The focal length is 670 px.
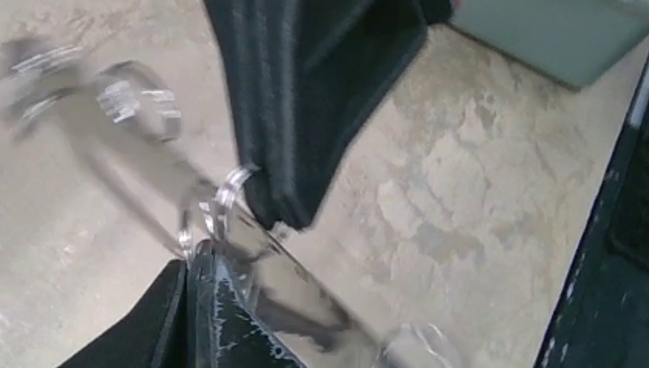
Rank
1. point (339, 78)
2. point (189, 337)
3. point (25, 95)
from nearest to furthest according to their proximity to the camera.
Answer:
point (189, 337) → point (339, 78) → point (25, 95)

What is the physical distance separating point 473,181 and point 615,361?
14.1 centimetres

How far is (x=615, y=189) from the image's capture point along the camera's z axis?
0.52 metres

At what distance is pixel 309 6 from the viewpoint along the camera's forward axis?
0.16m

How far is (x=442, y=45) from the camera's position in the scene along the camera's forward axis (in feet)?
1.83

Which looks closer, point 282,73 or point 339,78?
point 282,73

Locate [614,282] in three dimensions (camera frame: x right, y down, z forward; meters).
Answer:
(0.187, 0.064, 0.467)

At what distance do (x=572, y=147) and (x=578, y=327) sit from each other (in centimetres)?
15.1

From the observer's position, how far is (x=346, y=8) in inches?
6.81

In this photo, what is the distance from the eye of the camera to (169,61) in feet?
1.56

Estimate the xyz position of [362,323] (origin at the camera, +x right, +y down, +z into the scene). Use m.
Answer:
(0.021, 0.082, 0.404)

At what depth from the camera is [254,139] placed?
0.15 metres

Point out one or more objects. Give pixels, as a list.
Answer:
- keyring [218,214]

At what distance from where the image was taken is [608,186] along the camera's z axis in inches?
20.30

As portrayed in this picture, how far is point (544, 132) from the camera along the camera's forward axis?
0.53m

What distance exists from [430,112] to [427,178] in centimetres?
6.3

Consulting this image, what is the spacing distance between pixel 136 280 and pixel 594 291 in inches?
11.58

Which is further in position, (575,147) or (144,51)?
(575,147)
